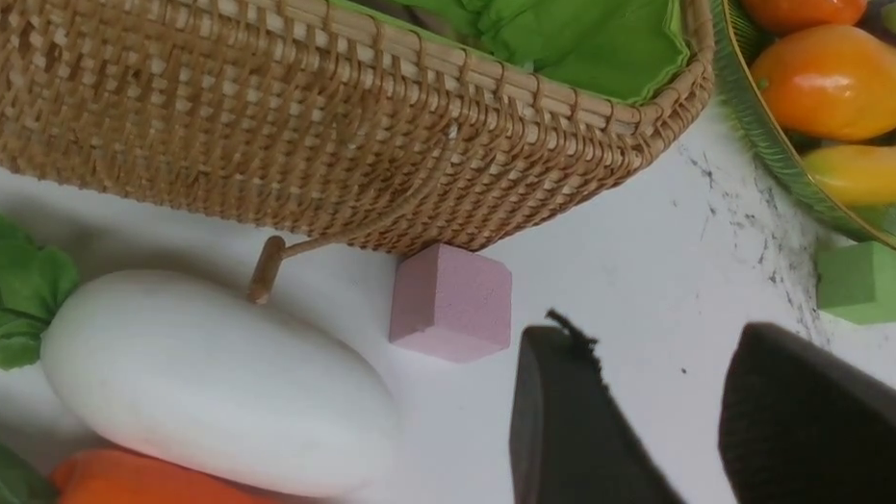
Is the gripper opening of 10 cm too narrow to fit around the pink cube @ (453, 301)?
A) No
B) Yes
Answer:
A
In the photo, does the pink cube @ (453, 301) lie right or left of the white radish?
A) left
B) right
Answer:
B
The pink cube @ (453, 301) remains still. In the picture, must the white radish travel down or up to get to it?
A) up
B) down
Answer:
A
